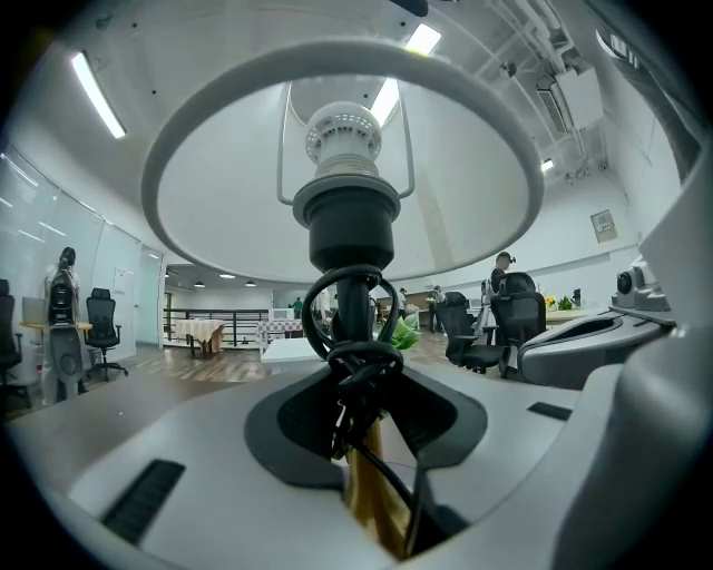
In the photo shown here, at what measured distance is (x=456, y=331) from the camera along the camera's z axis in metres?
1.642

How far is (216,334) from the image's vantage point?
2.865 metres

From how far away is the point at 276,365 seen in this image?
2.682 feet

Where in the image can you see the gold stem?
(364,490)

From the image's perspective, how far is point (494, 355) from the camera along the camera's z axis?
1.238m

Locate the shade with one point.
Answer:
[236,167]

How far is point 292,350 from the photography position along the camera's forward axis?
3.276ft

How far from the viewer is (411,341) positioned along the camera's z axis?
56.7cm
